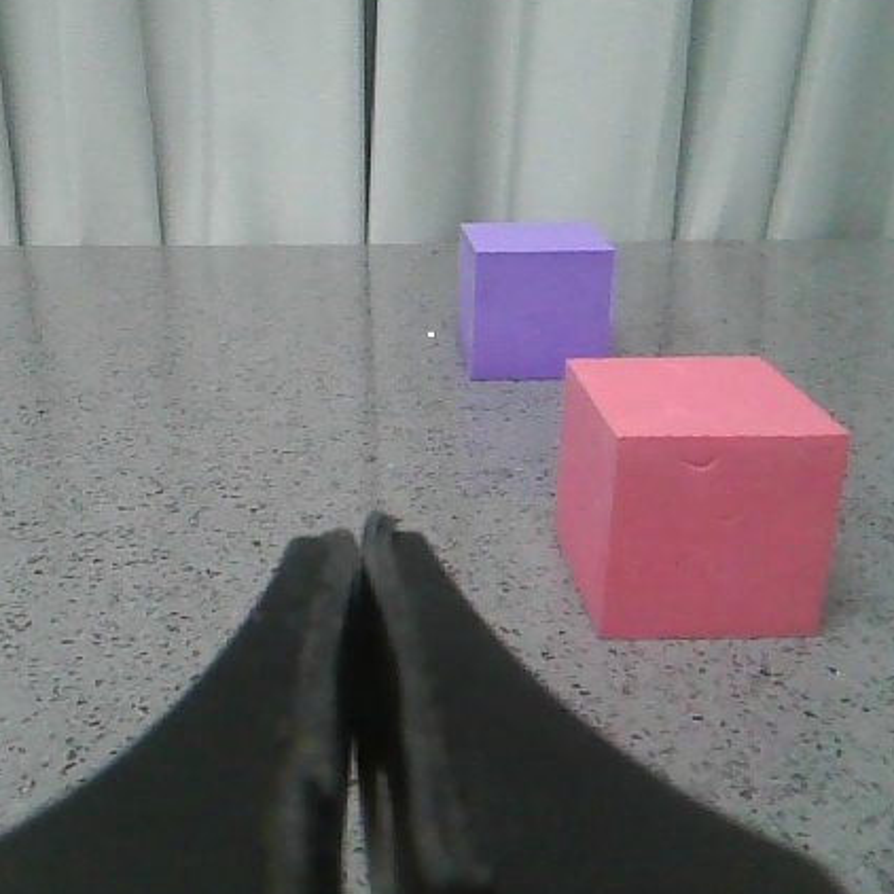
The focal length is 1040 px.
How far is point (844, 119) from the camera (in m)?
0.696
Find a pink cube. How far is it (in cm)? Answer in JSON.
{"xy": [700, 473], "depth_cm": 26.6}
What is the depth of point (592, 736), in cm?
7.6
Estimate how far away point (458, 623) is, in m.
0.096
